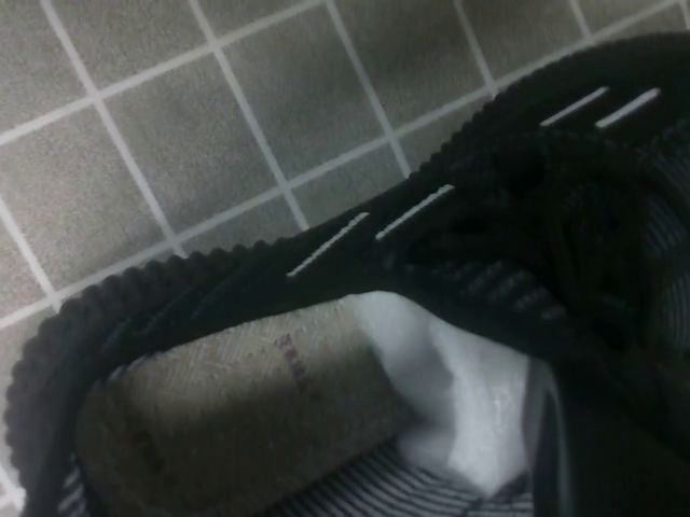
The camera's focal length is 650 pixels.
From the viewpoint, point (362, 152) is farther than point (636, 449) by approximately six inches.
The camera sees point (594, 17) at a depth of nine inches.
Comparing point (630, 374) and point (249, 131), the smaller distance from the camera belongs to point (630, 374).
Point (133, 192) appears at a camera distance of eight inches.
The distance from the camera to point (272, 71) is eight inches.
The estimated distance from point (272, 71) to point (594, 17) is five inches.
